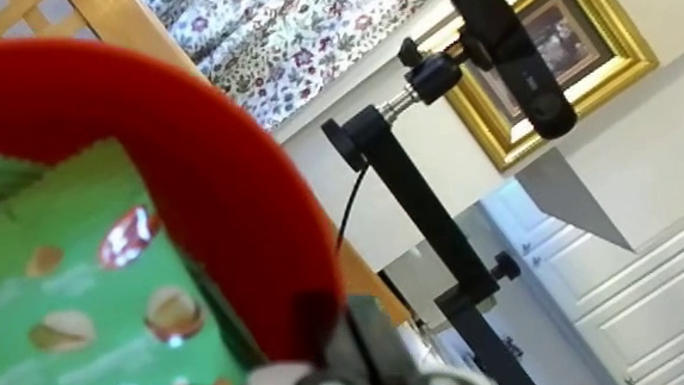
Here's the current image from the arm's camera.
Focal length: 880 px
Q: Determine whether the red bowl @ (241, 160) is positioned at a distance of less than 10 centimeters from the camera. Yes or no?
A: No.
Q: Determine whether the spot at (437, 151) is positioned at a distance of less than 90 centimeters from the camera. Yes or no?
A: No.
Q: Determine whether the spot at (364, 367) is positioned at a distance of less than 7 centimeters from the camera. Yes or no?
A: No.
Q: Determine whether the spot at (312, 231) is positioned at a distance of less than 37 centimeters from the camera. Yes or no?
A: Yes.
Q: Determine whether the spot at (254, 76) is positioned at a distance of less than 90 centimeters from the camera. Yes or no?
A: No.
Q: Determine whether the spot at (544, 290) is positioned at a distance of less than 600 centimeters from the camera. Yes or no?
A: Yes.
